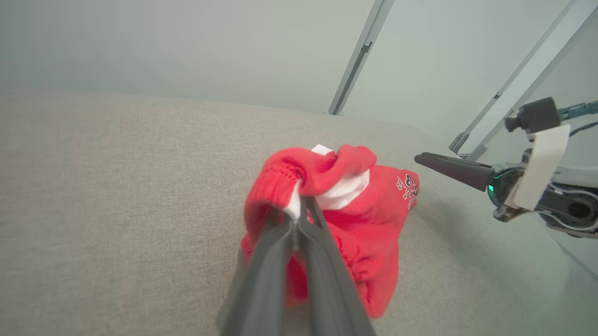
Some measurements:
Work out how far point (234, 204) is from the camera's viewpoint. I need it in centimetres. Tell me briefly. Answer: Close to 21.6 centimetres.
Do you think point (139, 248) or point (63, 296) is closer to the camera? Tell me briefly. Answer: Point (63, 296) sits closer.
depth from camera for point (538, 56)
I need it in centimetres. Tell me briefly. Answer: It's roughly 102.4 centimetres from the lens.
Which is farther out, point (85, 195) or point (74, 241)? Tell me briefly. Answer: I think point (85, 195).
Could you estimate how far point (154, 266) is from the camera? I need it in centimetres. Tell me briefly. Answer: It's about 15.7 centimetres away.
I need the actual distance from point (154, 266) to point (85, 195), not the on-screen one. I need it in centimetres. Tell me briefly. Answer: Best guess: 8.6 centimetres.
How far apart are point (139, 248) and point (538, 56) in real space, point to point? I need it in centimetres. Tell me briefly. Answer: Around 166.1 centimetres, point to point.
